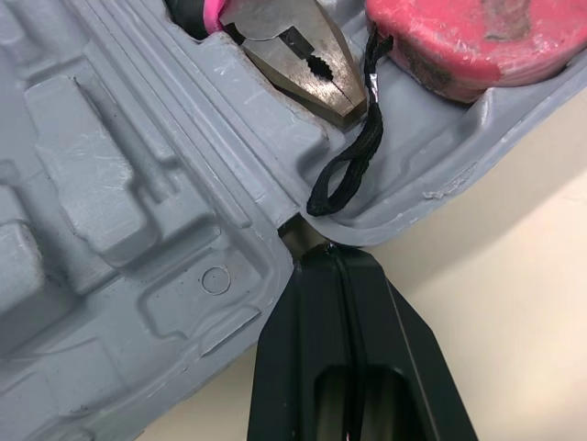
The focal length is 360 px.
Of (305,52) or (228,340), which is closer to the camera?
(228,340)

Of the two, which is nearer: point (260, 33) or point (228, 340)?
point (228, 340)

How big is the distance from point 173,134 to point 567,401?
0.12m

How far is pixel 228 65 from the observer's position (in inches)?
4.32

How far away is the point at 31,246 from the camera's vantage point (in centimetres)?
9.8

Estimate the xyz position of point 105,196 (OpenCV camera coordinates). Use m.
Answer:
(-0.054, -0.006, 0.101)

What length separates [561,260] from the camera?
0.10 m

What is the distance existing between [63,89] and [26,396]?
0.09 metres

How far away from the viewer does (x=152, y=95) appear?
10.8 centimetres

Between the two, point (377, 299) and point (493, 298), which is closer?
point (377, 299)

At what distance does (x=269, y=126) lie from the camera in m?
0.10

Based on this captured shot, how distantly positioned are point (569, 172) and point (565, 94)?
2.3 cm

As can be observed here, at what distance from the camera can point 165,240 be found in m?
0.10

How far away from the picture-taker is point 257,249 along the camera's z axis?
8.8 cm

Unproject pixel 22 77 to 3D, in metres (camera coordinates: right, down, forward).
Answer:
(-0.094, -0.048, 0.124)

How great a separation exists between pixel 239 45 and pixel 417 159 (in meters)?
0.07

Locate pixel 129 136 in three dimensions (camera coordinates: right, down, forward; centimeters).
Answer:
(-5.0, -2.5, 11.0)

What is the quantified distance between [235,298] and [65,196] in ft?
0.19

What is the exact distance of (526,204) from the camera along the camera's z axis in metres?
0.10

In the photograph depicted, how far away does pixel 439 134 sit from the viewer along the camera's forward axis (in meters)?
0.10
